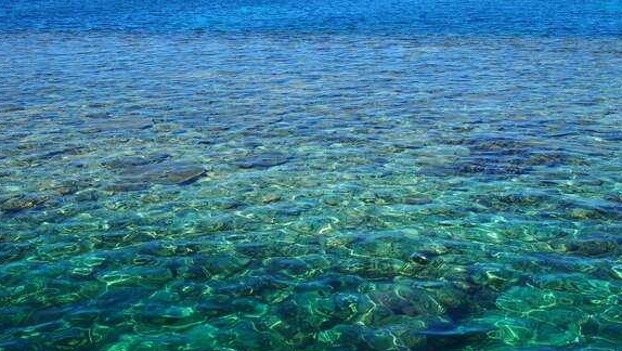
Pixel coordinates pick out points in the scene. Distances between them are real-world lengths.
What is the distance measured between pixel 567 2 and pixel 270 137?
171 feet

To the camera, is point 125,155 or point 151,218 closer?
point 151,218

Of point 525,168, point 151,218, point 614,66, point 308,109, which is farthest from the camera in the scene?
point 614,66

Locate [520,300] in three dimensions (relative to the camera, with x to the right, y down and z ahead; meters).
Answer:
(2.73, 1.63, 8.23)

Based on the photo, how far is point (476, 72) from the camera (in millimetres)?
24493

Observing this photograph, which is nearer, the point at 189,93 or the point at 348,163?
the point at 348,163

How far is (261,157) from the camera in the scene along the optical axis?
557 inches

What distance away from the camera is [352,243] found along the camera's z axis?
987cm

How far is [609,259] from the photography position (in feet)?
30.3

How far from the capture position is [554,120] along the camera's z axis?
16967 millimetres

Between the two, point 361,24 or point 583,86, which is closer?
point 583,86

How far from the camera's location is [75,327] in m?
7.61

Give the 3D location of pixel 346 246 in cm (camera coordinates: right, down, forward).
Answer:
(54, 109, 976)

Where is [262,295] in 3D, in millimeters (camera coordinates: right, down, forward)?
(-637, 1582, 8376)

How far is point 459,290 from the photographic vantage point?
8397mm

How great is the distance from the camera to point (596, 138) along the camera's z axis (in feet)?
50.2

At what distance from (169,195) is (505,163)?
6989 mm

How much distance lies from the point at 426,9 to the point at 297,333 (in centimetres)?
5023

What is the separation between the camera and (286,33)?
126ft

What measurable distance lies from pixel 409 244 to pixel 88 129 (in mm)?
10223

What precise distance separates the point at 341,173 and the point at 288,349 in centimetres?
624

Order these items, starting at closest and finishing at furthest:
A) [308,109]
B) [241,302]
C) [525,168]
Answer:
[241,302] → [525,168] → [308,109]

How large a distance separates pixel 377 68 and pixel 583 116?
385 inches
